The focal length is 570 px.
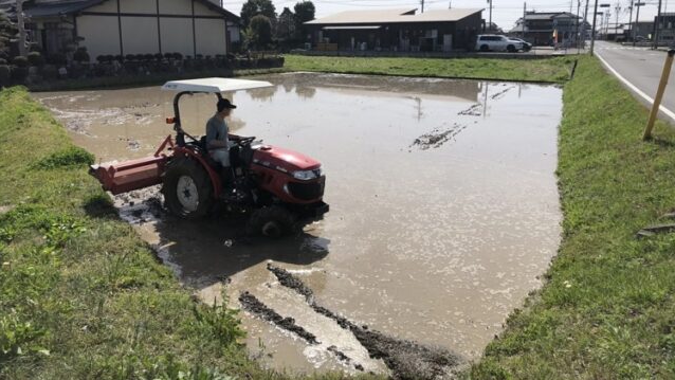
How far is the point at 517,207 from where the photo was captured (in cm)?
800

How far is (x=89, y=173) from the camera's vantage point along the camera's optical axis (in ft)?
25.7

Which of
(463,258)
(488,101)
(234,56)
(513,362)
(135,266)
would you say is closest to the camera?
(513,362)

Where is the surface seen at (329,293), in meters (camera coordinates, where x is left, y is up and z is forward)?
(0.08, -0.99, 5.45)

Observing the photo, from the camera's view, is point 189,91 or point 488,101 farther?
point 488,101

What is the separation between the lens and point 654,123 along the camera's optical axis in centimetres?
854

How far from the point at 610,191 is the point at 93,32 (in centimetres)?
2629

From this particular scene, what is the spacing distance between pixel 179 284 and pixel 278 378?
77.1 inches

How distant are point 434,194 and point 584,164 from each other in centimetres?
256

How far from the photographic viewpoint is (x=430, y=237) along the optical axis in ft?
22.5

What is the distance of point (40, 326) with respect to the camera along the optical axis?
3.90 meters

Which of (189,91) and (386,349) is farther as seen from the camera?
(189,91)

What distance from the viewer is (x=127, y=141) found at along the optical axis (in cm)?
1234

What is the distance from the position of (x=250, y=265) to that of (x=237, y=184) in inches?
43.7

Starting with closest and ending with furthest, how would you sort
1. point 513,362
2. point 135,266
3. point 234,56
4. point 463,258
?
point 513,362
point 135,266
point 463,258
point 234,56

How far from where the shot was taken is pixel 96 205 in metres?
7.20

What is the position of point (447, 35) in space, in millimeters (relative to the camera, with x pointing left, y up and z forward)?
(-8956, 12635, 46887)

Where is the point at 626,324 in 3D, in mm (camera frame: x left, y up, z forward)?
(-1914, -889, 3790)

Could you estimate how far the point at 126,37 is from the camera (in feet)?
94.1

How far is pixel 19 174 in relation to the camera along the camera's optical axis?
8.69 meters

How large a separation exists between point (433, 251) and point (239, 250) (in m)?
2.18

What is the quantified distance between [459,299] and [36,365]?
347 cm

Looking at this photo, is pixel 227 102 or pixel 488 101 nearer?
pixel 227 102
